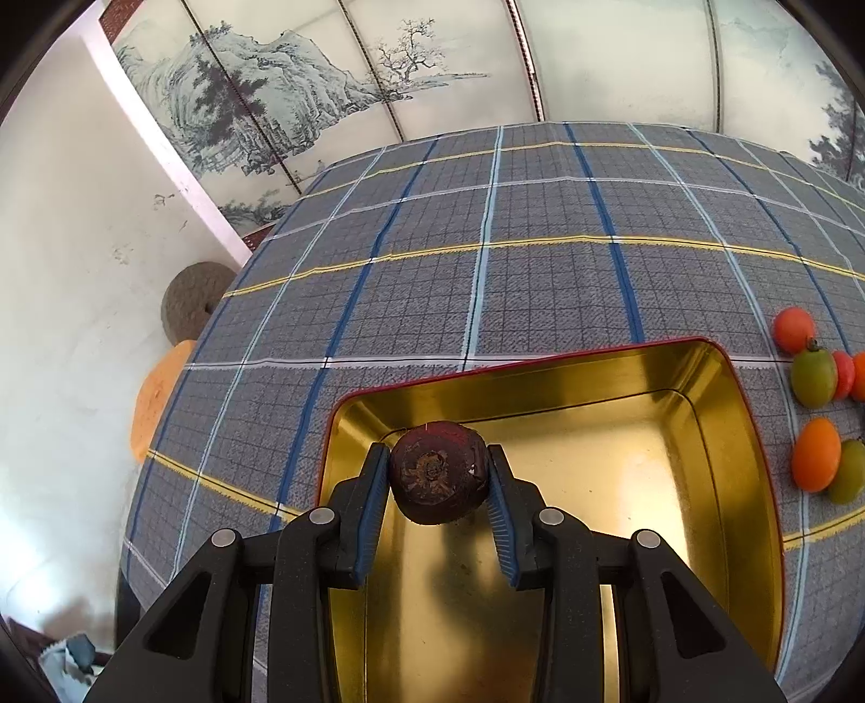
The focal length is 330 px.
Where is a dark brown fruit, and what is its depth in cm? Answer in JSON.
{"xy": [437, 472], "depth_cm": 10.1}
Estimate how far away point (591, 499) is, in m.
0.133
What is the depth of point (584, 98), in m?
0.537
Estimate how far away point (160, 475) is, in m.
0.234
